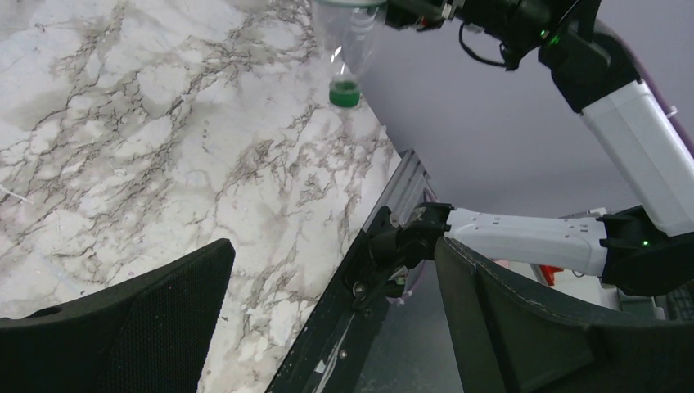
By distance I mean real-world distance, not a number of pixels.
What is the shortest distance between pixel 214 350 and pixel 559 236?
43.1 centimetres

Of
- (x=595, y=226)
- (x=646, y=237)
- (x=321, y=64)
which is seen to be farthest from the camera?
(x=321, y=64)

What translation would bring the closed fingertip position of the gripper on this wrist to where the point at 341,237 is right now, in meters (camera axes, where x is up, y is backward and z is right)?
(-0.039, -0.418, -0.006)

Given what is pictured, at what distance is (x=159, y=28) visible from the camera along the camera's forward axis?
0.415 m

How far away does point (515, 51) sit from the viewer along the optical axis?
355 millimetres

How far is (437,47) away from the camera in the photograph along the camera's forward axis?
670 mm

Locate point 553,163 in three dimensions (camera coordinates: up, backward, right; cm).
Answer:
(7.7, -71.4, 41.2)

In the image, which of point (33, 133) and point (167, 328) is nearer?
point (167, 328)

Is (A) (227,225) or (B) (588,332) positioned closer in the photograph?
(B) (588,332)

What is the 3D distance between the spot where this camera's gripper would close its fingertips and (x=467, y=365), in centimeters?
6.7

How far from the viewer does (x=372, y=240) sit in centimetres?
60.2

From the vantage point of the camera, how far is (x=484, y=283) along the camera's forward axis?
0.099m

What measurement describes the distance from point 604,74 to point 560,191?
48.2cm

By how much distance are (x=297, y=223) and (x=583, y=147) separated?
565 mm

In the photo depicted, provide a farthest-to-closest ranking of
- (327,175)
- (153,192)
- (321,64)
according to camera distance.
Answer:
(321,64)
(327,175)
(153,192)

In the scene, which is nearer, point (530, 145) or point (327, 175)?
point (327, 175)

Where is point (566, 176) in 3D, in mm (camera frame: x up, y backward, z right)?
(50, -720, 443)

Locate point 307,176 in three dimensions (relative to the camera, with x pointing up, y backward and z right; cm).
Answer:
(3.8, -54.4, -6.6)

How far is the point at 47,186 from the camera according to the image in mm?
296

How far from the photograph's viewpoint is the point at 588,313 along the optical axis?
7.1 cm

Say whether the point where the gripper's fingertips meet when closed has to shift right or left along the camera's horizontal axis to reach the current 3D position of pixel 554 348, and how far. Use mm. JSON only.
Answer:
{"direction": "right", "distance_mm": 46}

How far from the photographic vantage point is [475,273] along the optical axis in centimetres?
10.5

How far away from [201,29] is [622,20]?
2.019 ft

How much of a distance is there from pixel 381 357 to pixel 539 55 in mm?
466

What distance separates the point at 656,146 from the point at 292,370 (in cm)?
45.7

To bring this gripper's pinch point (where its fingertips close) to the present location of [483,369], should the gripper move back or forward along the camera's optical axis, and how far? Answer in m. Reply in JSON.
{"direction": "back", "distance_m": 0.049}

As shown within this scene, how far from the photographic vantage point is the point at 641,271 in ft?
1.287
